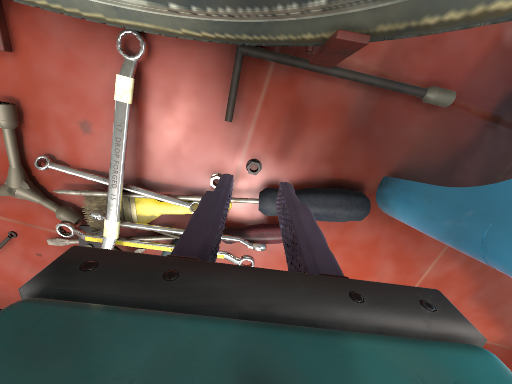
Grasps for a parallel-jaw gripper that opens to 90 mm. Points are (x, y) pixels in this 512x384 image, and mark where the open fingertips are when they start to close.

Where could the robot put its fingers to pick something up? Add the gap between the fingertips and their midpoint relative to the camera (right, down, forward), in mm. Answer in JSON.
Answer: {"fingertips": [[238, 166], [270, 166]], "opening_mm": 38, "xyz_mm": [-2, -29, 262]}

